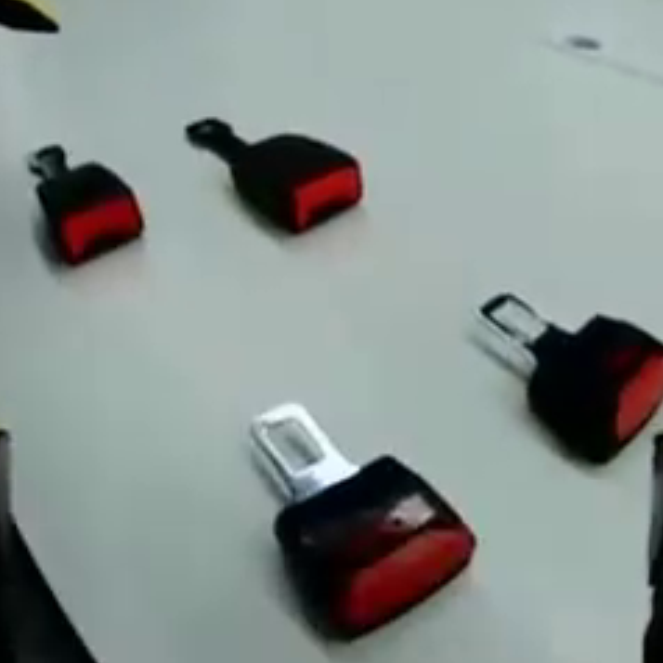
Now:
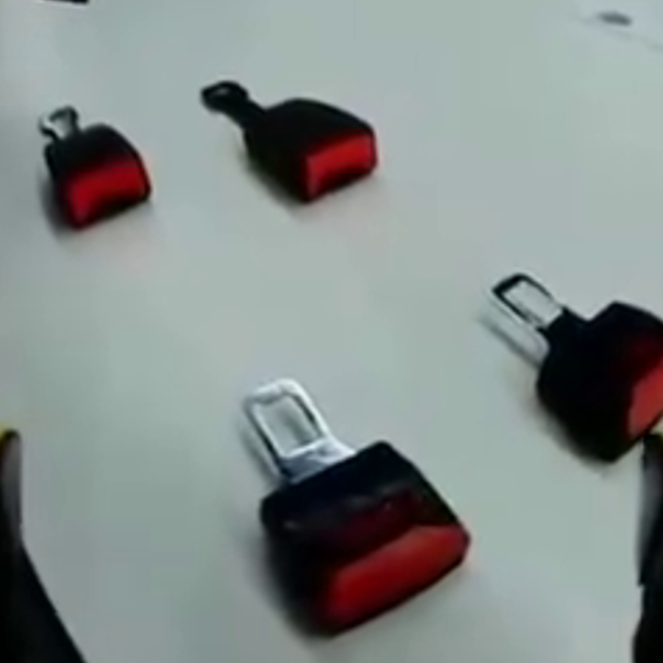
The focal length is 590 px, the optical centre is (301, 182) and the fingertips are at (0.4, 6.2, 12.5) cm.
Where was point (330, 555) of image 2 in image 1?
[344, 564]
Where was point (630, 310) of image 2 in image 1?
[612, 322]
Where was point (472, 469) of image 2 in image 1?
[472, 478]
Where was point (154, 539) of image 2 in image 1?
[170, 559]
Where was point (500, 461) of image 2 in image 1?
[496, 470]
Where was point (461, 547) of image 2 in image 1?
[467, 550]
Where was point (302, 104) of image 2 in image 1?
[287, 139]
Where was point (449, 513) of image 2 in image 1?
[456, 519]
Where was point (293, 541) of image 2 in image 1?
[309, 554]
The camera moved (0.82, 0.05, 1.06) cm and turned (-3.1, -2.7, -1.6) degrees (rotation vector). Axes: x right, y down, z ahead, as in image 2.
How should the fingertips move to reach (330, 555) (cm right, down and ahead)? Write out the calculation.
In image 1: (344, 564)
Lens distortion: too large to triangulate
Depth ≈ 13.4 cm
Right of the camera ≈ 0.8 cm
Down from the camera ≈ 9.9 cm
From the fingertips = (right, down, depth) − fingertips = (0.8, 9.9, 13.4) − (0.4, 6.2, 12.5) = (0.4, 3.7, 0.9) cm
Would closing now pinch that exact spot? no
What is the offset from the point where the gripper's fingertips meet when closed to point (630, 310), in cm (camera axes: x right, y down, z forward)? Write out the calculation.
In image 1: (612, 322)
Lens distortion: too large to triangulate
Depth ≈ 19.2 cm
Right of the camera ≈ 12.3 cm
Down from the camera ≈ 4.8 cm
From the fingertips = (right, down, depth) − fingertips = (12.3, 4.8, 19.2) − (0.4, 6.2, 12.5) = (11.9, -1.4, 6.7) cm
Would closing now pinch that exact spot? no
